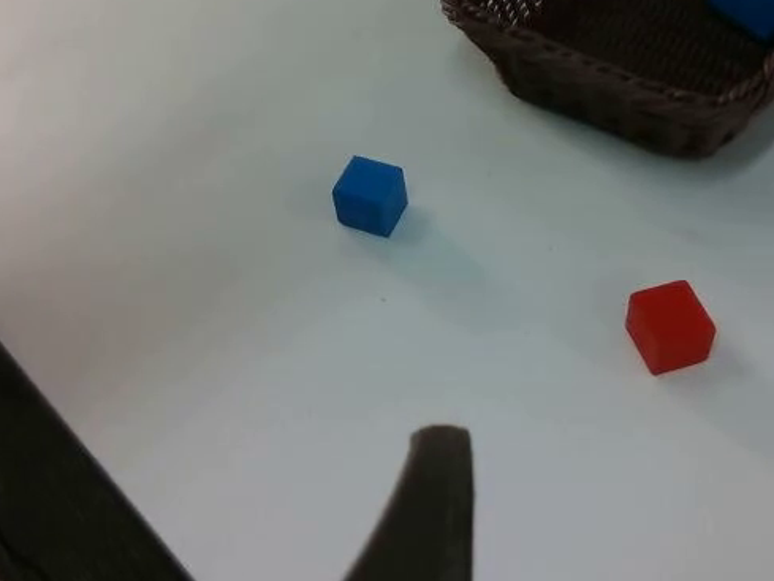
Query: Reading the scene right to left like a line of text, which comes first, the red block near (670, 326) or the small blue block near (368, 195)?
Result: The red block.
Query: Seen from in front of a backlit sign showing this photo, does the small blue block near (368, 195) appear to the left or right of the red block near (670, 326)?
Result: Left.
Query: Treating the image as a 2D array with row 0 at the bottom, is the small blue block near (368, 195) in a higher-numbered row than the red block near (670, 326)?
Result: Yes.
